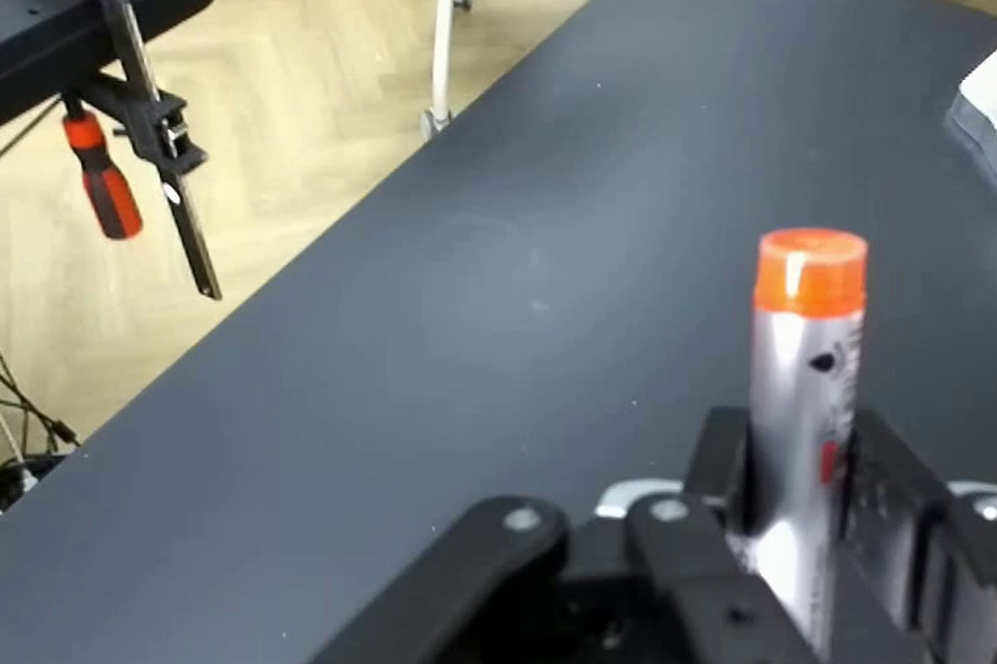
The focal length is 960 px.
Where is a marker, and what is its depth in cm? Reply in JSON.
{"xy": [811, 259], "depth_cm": 14.9}
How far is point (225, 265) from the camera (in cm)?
148.9
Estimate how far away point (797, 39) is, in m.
0.649
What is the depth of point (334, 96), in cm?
177.8
